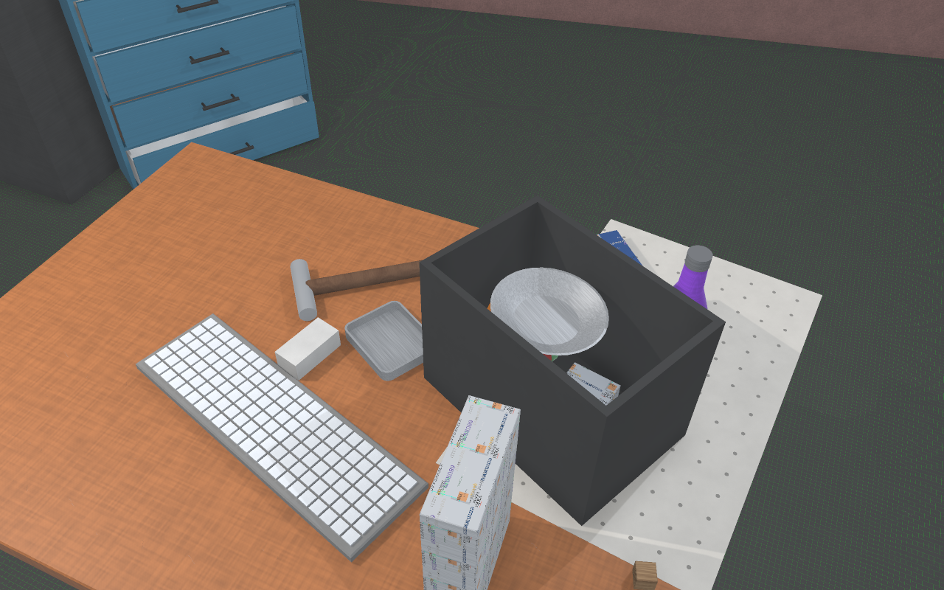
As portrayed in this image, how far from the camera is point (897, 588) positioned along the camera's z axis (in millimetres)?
1576

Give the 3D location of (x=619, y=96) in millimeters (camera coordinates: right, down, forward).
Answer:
(536, -718, 2866)

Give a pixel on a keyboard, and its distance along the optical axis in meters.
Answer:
(285, 434), 1.014 meters

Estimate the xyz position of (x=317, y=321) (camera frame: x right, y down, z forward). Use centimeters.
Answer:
(-22.2, 3.9, 113.4)

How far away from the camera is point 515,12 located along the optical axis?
3293 millimetres

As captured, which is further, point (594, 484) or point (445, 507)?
point (594, 484)

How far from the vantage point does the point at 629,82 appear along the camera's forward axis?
2936 millimetres

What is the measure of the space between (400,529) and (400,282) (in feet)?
1.381

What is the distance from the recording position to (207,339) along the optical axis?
3.693 feet

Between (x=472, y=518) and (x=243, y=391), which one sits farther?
(x=243, y=391)

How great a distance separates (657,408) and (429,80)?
225.9 cm

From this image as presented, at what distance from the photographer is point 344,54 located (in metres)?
3.051

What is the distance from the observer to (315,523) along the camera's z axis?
0.930m

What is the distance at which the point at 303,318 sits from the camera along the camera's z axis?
46.10 inches

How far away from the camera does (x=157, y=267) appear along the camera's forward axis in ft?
4.113

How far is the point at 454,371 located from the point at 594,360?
8.37 inches

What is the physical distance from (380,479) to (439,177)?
64.86 inches

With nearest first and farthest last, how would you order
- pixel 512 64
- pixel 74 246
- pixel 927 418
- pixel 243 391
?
1. pixel 243 391
2. pixel 74 246
3. pixel 927 418
4. pixel 512 64

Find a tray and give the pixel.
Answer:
(388,339)
